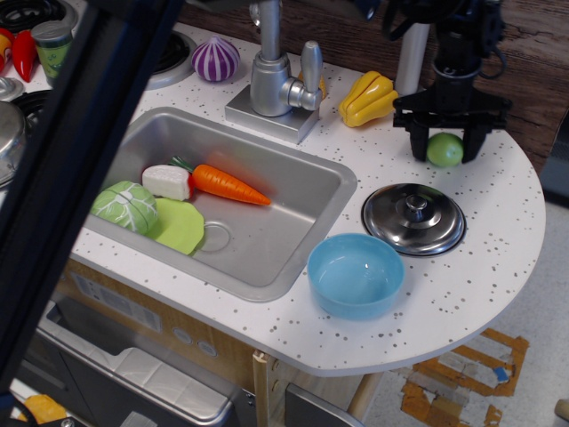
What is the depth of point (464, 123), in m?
0.50
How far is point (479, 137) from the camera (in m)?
0.50
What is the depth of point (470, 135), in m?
0.50
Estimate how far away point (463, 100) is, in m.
0.47
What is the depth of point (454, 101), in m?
0.47
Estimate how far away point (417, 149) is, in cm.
52.3
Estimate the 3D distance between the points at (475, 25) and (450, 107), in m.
0.08
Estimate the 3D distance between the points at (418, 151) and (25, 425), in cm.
40.1
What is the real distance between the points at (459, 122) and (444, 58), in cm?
7.5
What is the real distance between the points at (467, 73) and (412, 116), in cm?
7.2
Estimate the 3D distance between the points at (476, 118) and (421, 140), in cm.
5.2
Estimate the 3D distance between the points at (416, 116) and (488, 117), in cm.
6.3
